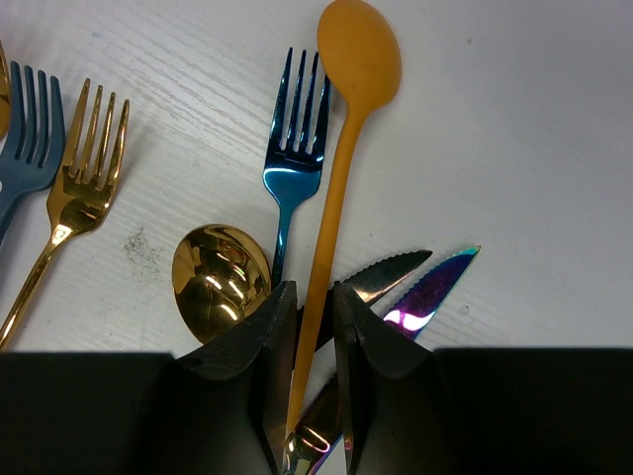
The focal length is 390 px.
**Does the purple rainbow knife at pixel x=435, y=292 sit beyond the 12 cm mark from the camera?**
yes

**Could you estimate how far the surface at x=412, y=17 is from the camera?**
16.4 cm

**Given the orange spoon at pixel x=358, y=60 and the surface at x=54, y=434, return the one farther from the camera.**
the orange spoon at pixel x=358, y=60

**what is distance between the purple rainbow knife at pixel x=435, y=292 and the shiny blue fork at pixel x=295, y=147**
8.5 cm

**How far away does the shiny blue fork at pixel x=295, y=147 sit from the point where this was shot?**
16.0 cm

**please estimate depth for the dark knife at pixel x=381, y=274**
16.5 cm

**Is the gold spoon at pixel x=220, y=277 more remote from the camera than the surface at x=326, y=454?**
no

